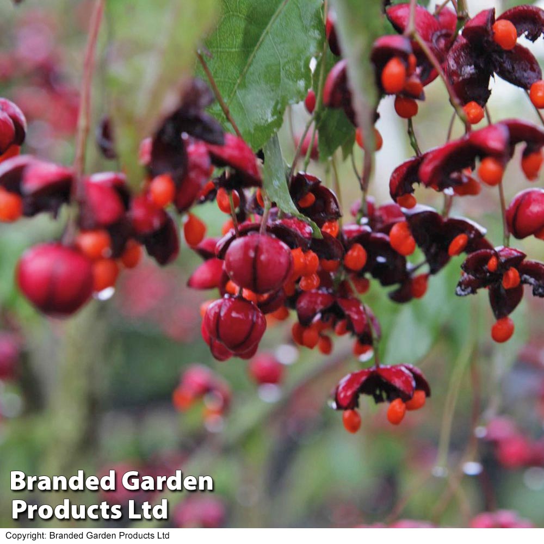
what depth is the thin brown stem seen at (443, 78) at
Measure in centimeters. From where the picture was taken, the thin brown stem seen at (443, 78) is about 19.4 cm away.
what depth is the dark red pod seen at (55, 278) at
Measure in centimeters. From where the picture was taken, the dark red pod seen at (55, 278) is about 16.5 cm away.
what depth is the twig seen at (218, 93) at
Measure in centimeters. From where the picture was taken, the twig seen at (218, 93) is about 19.3 cm away.
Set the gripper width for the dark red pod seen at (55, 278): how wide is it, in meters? The dark red pod seen at (55, 278) is approximately 0.012 m in width.
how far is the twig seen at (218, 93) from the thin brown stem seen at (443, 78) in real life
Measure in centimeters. Straight-line distance, the thin brown stem seen at (443, 78) to the twig seen at (218, 93): 4.1 cm.
